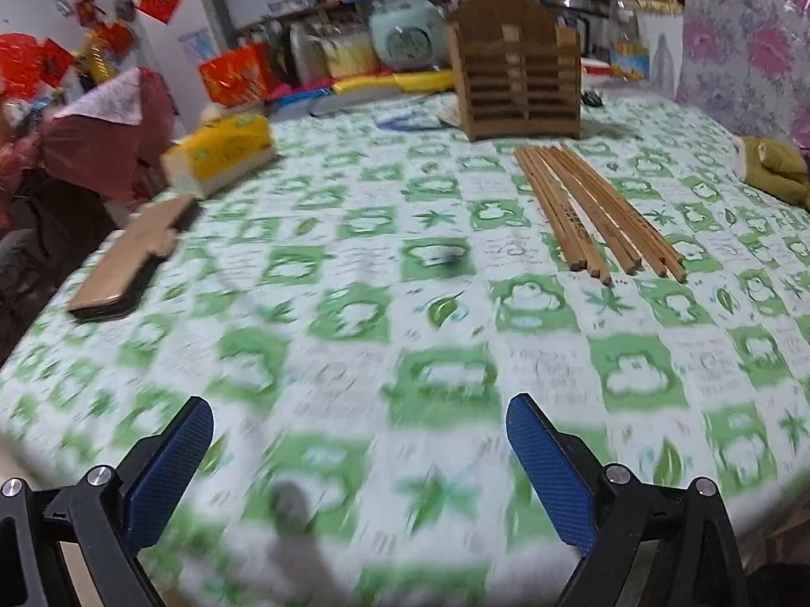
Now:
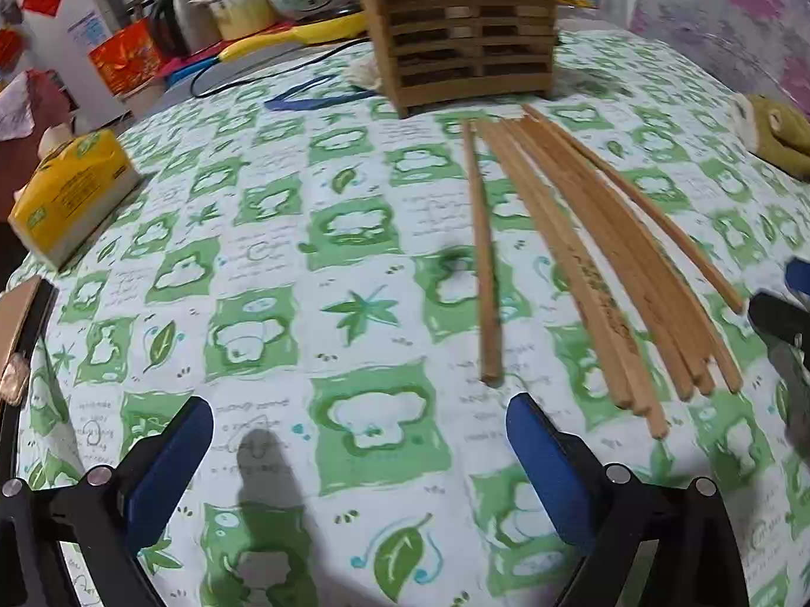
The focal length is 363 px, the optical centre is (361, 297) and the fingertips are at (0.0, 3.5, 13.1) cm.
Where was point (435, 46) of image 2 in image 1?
[497, 95]
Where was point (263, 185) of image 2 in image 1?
[377, 166]
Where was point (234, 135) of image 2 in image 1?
[353, 140]
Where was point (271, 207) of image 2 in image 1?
[383, 177]
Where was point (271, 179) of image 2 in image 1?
[383, 164]
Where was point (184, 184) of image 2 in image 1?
[316, 161]
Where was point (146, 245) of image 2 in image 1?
[288, 189]
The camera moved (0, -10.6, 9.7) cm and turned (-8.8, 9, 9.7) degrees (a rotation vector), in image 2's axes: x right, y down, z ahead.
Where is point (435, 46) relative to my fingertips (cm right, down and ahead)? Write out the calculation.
In image 1: (497, 95)
Lens distortion: too large to triangulate
Depth by eye ~ 21.0 cm
Right of the camera ~ 5.2 cm
Down from the camera ~ -17.9 cm
Offset = (right, down, depth) - fingertips = (5.2, -17.9, 21.0) - (0.0, 3.5, 13.1) = (5.2, -21.4, 7.9) cm
Between the fingers? no
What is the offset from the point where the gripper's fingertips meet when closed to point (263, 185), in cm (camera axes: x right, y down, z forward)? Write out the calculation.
In image 1: (377, 166)
Lens distortion: small
With the camera's turn undone = (377, 166) rotated by (8.8, -9, -9.7) degrees = (290, 101)
Parallax in y = 101 - 185 = -84 px
Pixels from centre = 101 - 297 = -196 px
Depth = (focal length * move down - pixels from centre * move ahead) / parallax = (363 * (-10.6) - (-196) * 9.7) / (-84) = (-3847.8 - (-1901.2)) / (-84) = -1946.6 / (-84) = 23.2 cm
Right of the camera ~ -6.7 cm
Down from the camera ~ -7.7 cm
Offset = (right, down, depth) - fingertips = (-6.7, -7.7, 23.2) - (0.0, 3.5, 13.1) = (-6.7, -11.2, 10.1) cm
Between the fingers? no
